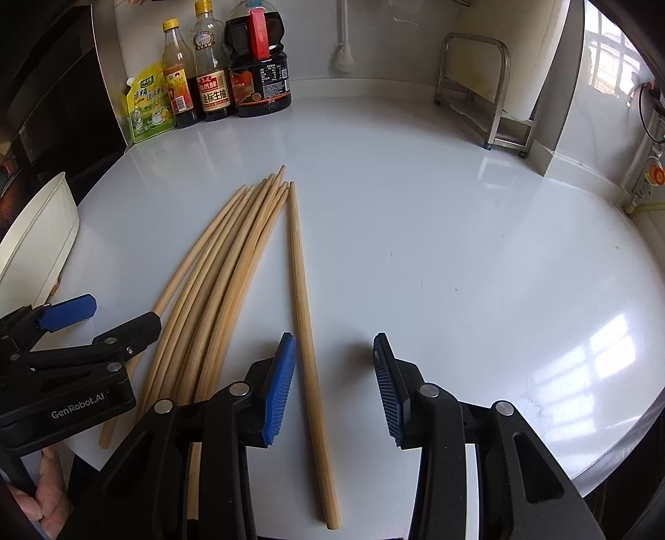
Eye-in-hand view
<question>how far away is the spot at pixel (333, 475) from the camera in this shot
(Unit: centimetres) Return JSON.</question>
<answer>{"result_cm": 9.2}</answer>
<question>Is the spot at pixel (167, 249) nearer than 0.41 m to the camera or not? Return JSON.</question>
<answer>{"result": true}</answer>
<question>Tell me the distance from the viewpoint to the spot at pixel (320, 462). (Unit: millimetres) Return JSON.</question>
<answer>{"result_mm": 94}</answer>
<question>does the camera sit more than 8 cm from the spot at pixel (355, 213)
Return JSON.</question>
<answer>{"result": true}</answer>
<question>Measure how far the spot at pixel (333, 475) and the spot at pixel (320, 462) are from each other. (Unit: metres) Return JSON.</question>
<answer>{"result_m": 0.009}</answer>
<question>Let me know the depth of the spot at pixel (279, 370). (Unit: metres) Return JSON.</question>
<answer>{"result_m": 0.092}</answer>
